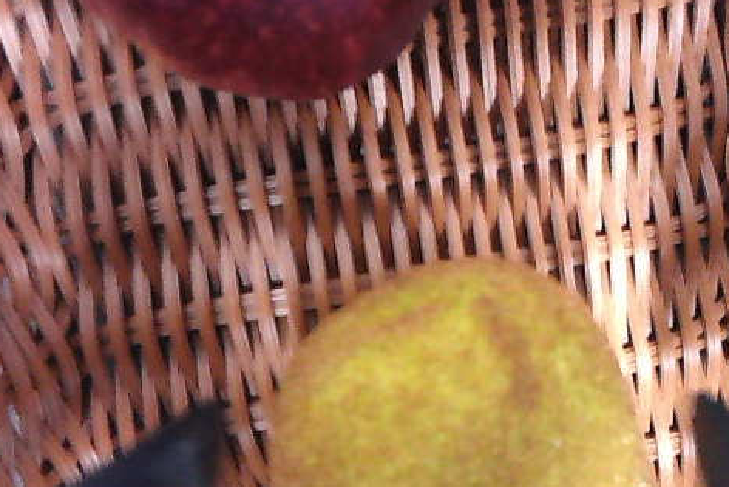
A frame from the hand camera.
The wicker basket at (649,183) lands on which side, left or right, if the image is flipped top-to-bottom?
Right
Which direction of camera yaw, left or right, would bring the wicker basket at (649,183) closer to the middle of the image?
Right
